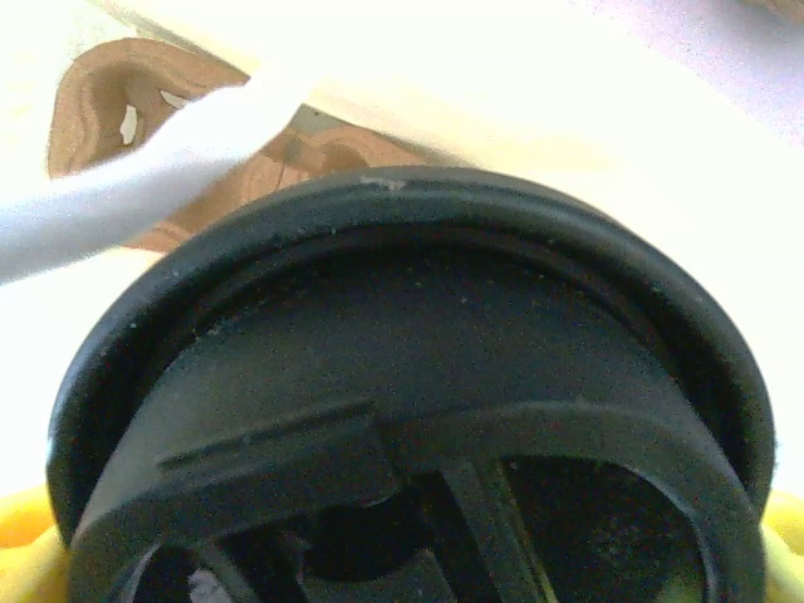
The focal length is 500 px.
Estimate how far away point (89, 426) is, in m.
0.073
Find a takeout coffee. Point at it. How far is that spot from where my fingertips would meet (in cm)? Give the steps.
Where the fingertips would meet: pixel (406, 478), depth ≈ 9.4 cm
Takeout coffee: pixel (402, 377), depth ≈ 5.4 cm
Ahead = object depth - fingertip depth = 5.4 - 9.4 = -4.0 cm
Right of the fingertips ≈ -0.1 cm
Down from the fingertips ≈ -2.5 cm
Straight-line distance = √(ahead² + right² + down²) = √((-4.0)² + (-0.1)² + (-2.5)²) = 4.7 cm
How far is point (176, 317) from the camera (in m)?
0.071
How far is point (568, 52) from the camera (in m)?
0.311
